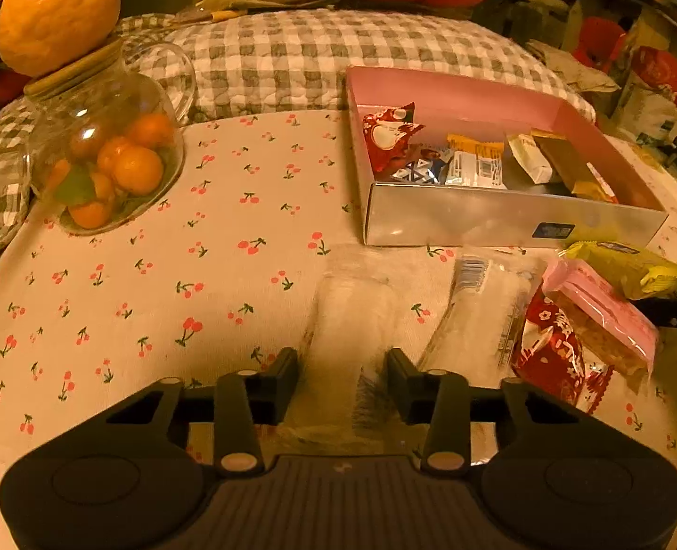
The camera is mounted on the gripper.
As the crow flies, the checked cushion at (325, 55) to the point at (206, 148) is 15.2 cm.
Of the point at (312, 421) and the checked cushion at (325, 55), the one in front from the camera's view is the point at (312, 421).
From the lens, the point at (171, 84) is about 27.7 cm away.
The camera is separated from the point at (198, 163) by 27.1 cm.
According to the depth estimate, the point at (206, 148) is 28.3 cm from the camera.
